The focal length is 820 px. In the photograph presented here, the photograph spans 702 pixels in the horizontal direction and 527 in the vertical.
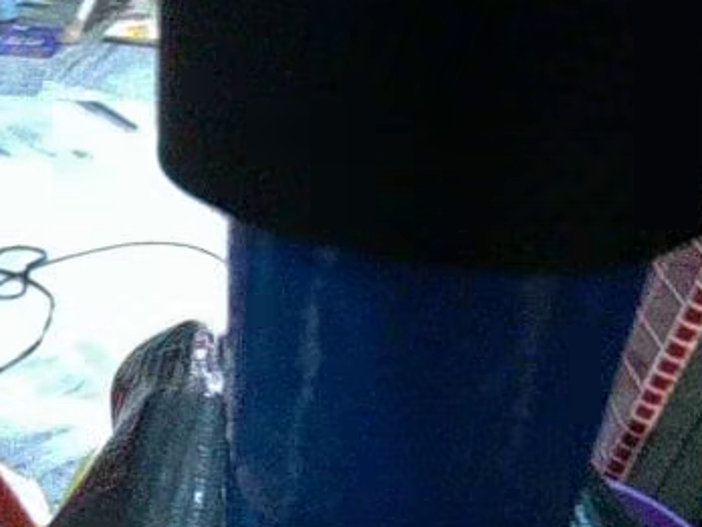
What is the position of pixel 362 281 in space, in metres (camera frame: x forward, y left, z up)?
(0.053, -0.001, -0.001)

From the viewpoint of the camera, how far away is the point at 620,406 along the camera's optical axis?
0.854m

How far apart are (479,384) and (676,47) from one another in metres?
0.023

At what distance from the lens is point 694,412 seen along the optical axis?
812 mm

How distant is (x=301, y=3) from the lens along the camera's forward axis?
0.048m

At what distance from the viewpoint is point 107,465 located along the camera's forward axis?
0.215ft

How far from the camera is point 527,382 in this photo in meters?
0.056

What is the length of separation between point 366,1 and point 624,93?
0.016 metres

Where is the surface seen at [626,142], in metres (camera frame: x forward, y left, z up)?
(0.052, -0.016, 0.007)

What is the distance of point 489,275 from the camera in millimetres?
52

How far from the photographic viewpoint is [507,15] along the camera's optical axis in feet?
0.157

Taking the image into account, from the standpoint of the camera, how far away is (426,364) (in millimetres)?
54

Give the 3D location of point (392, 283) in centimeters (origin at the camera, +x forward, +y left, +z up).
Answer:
(5.3, -0.2, -0.1)

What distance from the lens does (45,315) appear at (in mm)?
1259
